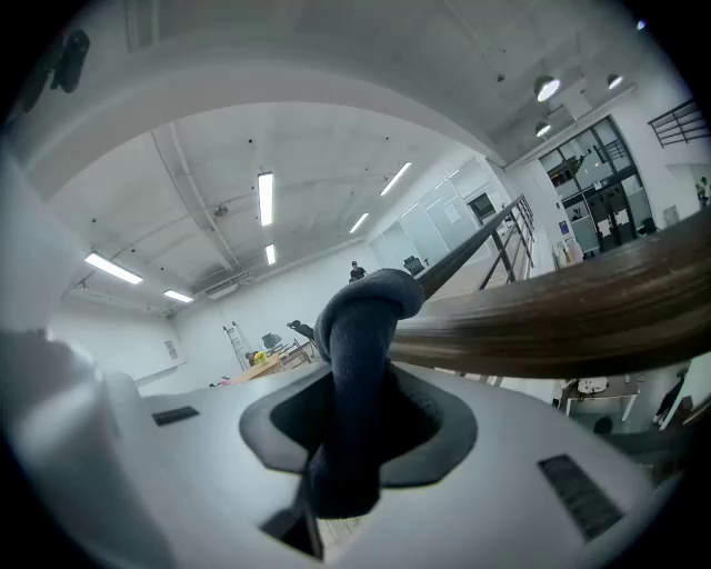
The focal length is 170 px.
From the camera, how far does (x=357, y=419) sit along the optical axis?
97mm

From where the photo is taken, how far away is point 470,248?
79.0 centimetres
